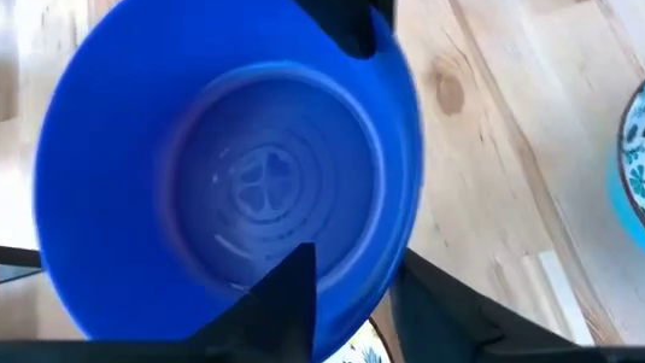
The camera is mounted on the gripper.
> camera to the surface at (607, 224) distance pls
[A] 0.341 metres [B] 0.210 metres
[B]
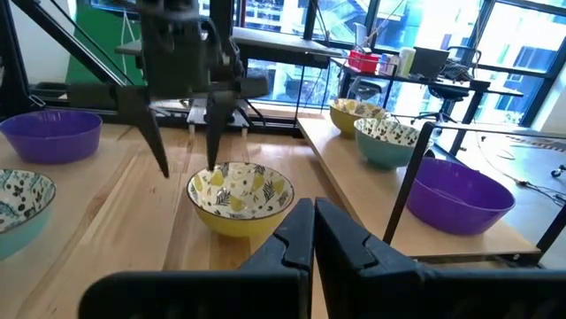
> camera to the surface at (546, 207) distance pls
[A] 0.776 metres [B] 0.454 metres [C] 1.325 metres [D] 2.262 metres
[D]
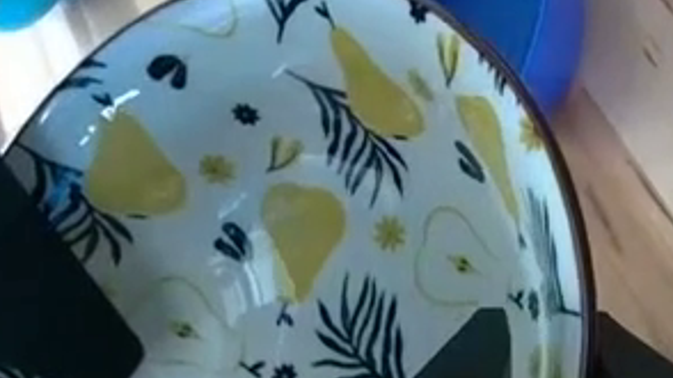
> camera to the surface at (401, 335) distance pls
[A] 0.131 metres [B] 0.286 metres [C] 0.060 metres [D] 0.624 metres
[A]
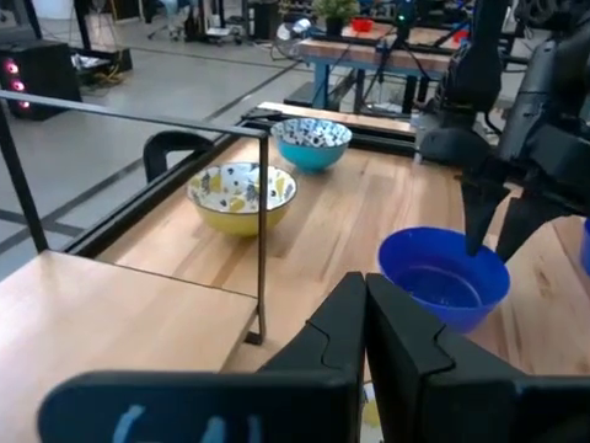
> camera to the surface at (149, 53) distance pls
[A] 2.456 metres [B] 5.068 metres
[B]
